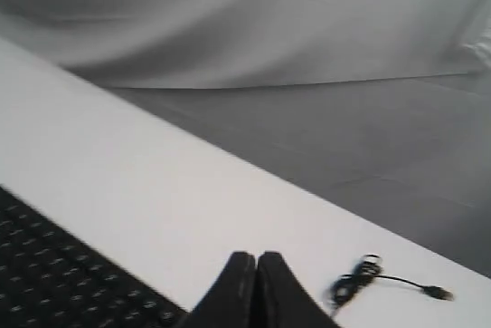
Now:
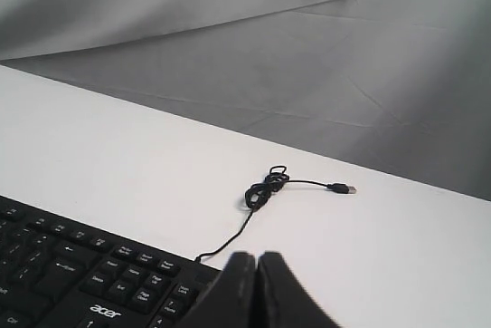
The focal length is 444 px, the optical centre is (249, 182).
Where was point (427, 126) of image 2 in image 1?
out of view
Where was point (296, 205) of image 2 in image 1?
[384, 306]
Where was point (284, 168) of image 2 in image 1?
[376, 257]
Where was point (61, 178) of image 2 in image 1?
[151, 230]
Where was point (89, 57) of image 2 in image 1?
[204, 96]
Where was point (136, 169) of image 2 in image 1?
[223, 232]
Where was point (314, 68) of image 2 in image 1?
[428, 140]
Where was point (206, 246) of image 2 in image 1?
out of view
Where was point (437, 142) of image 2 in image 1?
out of view
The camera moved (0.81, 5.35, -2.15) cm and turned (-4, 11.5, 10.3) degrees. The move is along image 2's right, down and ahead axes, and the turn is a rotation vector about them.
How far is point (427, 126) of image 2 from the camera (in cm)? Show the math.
Same point in image 1: out of view, so can't triangulate
Depth ~ 103.7 cm
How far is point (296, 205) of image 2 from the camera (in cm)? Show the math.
Same point in image 1: (384, 306)
Lens distortion: small
With the camera's turn undone = (384, 306) rotated by (4, -11.5, -10.3) degrees = (306, 252)
Parallax in y = 252 - 205 = 47 px
Pixels from centre = 252 - 182 = 70 px
Depth = (focal length * move down - pixels from centre * move ahead) / parallax = (444 * 5.35 - 70 * (-2.15)) / 47 = (2375.4 - (-150.5)) / 47 = 2525.9 / 47 = 53.7 cm
